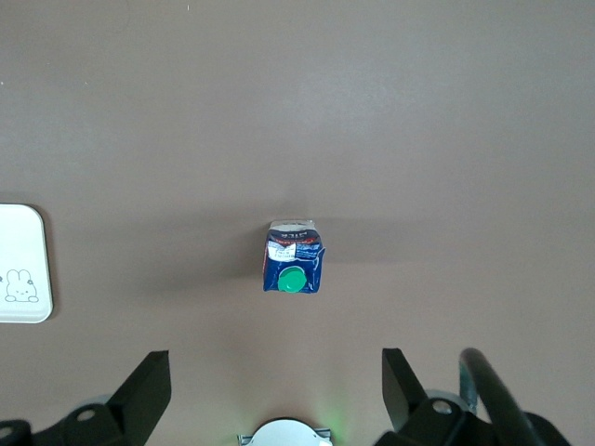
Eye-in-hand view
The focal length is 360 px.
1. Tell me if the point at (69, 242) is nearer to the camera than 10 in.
Nope
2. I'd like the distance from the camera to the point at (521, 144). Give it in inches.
Close to 23.5 in.
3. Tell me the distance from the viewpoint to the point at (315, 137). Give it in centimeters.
Somewhere near 59.6 cm.
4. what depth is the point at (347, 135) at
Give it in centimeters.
The point at (347, 135) sits about 59.5 cm away.
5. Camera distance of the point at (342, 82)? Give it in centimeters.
Depth: 57.6 cm.
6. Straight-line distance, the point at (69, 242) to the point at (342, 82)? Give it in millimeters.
Somewhere around 549 mm.
